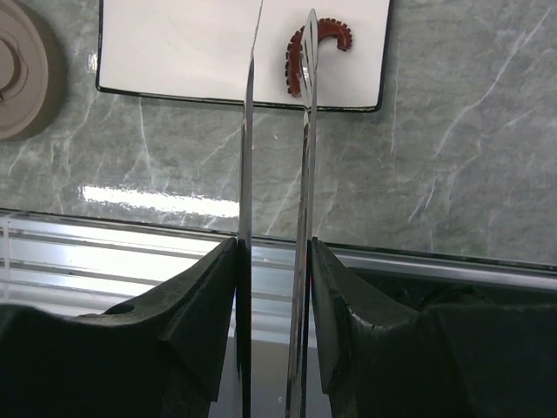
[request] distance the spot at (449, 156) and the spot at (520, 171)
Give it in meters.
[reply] 0.057
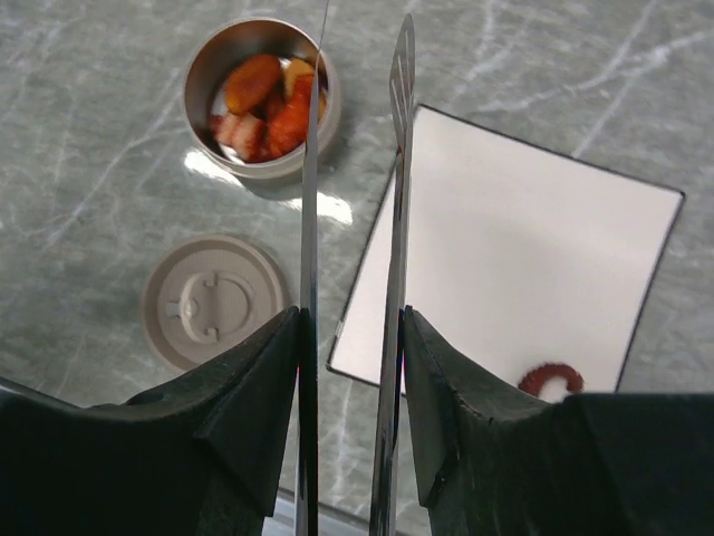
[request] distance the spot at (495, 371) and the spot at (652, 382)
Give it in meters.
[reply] 0.127
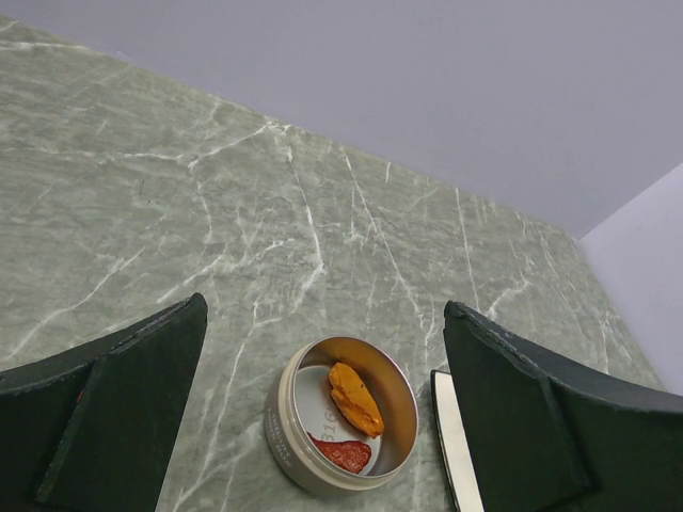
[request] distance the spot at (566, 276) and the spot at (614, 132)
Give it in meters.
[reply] 0.262
